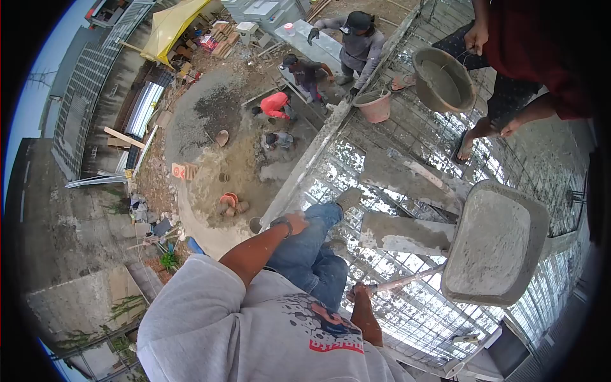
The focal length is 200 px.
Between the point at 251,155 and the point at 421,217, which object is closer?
the point at 421,217

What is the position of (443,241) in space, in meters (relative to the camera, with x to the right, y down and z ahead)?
(0.963, 0.325, 1.092)

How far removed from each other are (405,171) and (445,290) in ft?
2.479

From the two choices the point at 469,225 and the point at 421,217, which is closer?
the point at 469,225

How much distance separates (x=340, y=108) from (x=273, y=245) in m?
1.426

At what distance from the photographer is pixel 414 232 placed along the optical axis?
1138 millimetres

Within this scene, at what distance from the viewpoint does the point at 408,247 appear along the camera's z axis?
114.3 centimetres

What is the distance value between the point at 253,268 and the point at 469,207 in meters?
0.907

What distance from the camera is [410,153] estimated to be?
1152 mm

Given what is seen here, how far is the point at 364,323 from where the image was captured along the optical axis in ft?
1.441

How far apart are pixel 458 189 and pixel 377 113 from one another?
0.759m

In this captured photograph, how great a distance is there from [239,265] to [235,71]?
616.5 cm

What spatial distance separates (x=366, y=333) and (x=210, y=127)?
5946 millimetres

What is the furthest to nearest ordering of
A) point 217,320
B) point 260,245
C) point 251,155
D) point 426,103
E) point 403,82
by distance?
1. point 251,155
2. point 403,82
3. point 426,103
4. point 260,245
5. point 217,320

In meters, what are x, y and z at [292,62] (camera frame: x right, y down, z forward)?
(-0.175, -1.704, 2.100)

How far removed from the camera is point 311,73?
7.936 feet

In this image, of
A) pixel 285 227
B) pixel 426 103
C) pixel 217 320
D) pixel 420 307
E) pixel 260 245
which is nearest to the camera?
pixel 217 320

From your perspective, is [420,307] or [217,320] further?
[420,307]

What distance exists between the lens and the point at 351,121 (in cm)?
124.3

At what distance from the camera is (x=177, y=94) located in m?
4.921

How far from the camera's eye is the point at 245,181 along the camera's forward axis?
4653 mm

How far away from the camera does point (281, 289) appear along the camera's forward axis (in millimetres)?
449

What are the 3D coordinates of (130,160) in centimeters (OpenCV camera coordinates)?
(-720.9, -140.1, 551.1)
